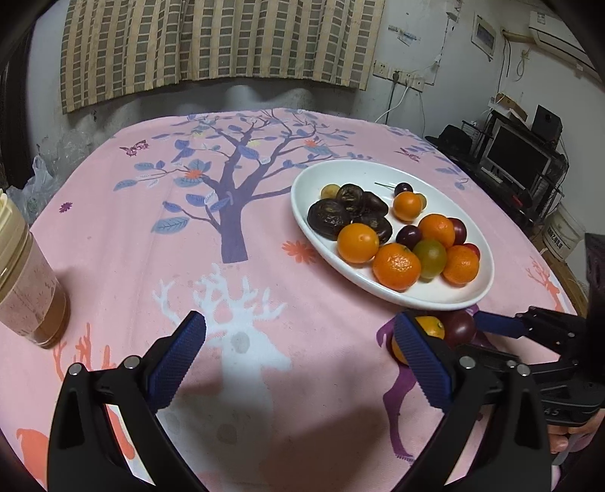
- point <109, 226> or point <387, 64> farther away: Point <387, 64>
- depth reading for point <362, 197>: 0.24 m
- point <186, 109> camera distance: 0.81 m
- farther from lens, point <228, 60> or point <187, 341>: Point <228, 60>
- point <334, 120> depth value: 0.58 m
